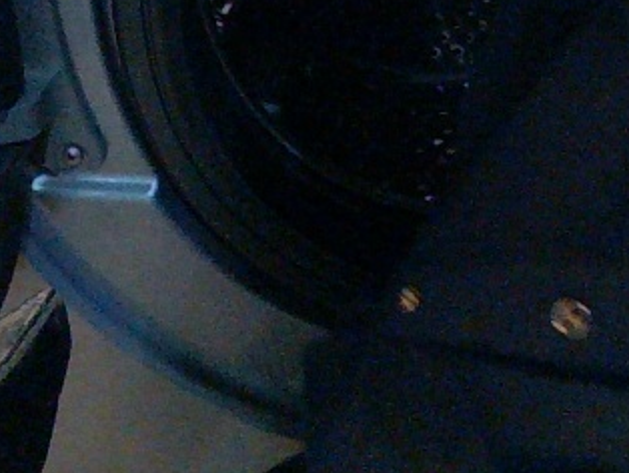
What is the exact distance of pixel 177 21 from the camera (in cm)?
33.0

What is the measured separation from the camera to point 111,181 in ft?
1.205

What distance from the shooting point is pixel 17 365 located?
84mm

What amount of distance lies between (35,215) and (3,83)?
0.086 metres

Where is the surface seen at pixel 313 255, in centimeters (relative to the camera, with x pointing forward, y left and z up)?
(41.7, 0.0, -0.9)

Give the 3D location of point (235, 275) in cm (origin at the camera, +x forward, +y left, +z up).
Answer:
(40.2, 3.9, -1.9)

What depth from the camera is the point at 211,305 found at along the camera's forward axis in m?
0.409

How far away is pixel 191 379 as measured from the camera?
16.99 inches

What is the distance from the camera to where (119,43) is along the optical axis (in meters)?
0.328

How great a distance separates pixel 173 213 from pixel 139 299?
0.055m

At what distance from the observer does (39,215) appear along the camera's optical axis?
0.372m

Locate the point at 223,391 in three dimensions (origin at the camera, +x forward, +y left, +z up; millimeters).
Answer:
(439, 49, -83)

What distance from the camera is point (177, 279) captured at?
0.399 meters

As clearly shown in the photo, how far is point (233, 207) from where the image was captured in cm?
38.9
